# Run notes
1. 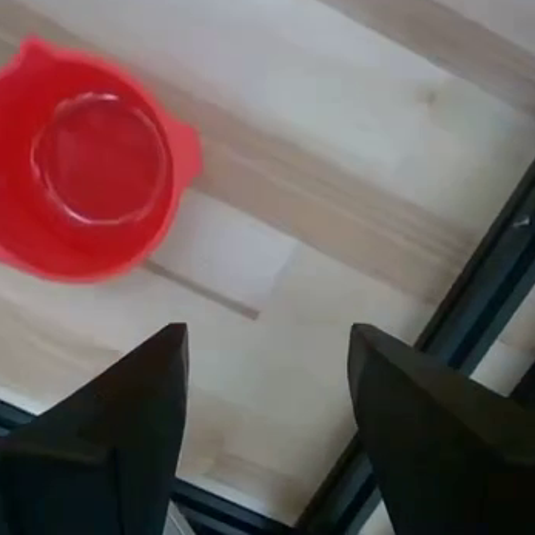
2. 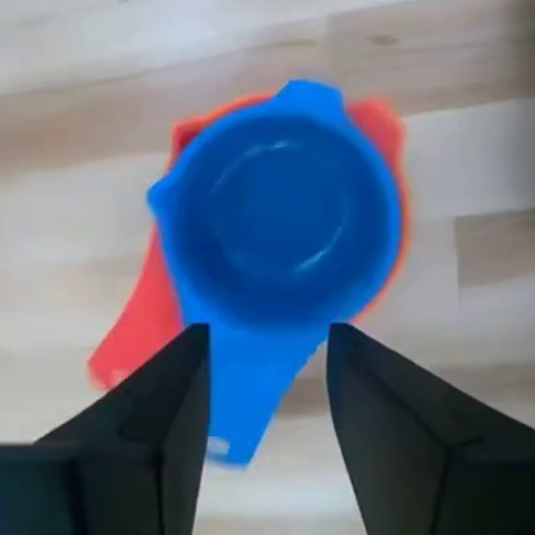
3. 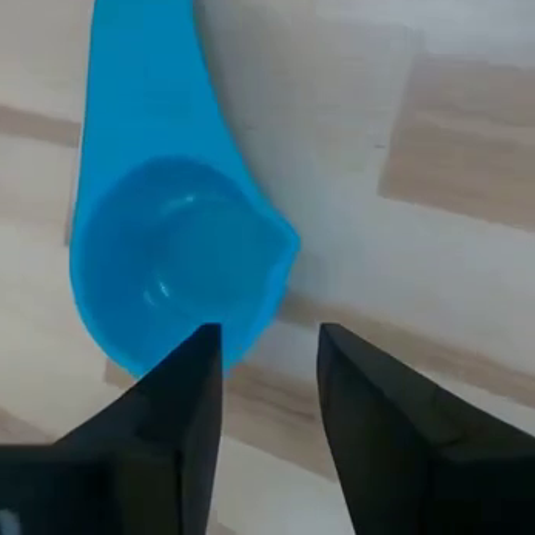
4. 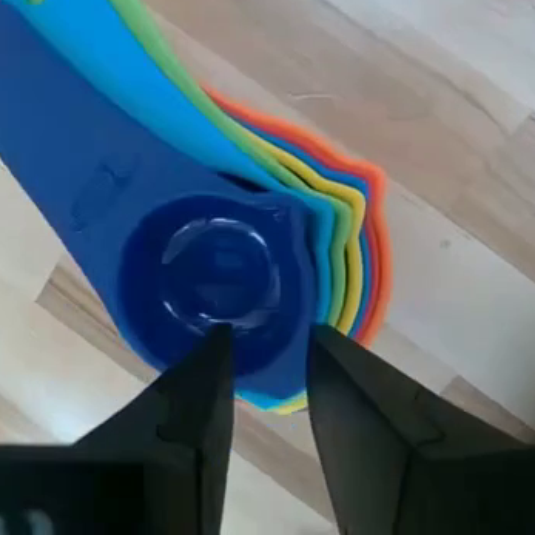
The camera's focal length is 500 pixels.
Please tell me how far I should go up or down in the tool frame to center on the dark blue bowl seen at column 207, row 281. The dark blue bowl seen at column 207, row 281 is 7 millimeters up.
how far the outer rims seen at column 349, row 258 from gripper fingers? 28 millimeters from the fingertips.
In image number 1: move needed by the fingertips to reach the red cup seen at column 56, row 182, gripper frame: Shift 84 millimeters to the left, 13 millimeters up and 116 millimeters forward.
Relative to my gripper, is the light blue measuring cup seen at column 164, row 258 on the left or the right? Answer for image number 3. It's left for the light blue measuring cup seen at column 164, row 258.
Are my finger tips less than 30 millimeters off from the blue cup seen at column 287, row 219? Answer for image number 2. No
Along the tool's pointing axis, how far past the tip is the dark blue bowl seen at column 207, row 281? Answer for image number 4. The dark blue bowl seen at column 207, row 281: 21 millimeters.
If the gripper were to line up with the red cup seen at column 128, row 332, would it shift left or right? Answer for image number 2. It's left for the red cup seen at column 128, row 332.
